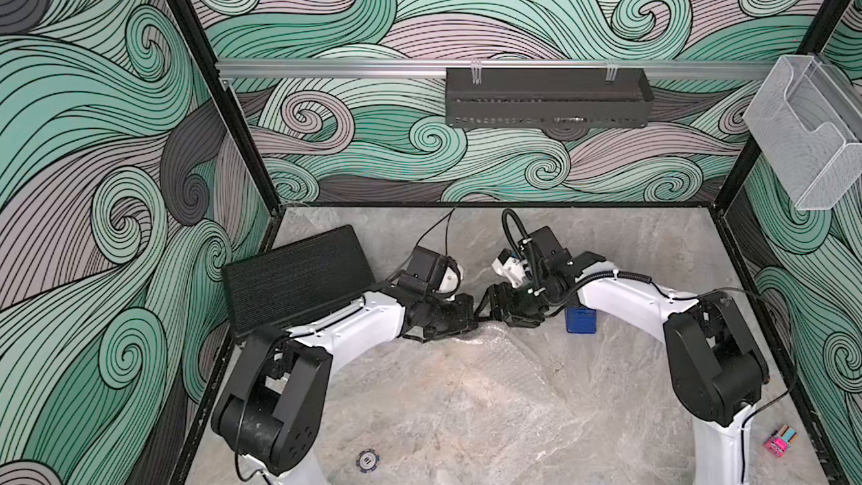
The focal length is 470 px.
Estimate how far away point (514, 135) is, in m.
1.118
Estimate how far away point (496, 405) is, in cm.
89.9
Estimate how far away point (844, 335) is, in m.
0.873
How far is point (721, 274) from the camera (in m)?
1.102
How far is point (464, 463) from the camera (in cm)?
82.7
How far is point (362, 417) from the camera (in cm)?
88.2
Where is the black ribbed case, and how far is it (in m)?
(264, 293), 0.996 m
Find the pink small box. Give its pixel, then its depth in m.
(778, 443), 0.821 m
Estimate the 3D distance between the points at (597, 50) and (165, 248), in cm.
91.6
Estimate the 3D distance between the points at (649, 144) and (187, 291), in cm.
106.1
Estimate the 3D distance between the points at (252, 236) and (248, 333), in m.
0.333
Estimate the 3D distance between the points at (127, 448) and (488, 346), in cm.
61.0
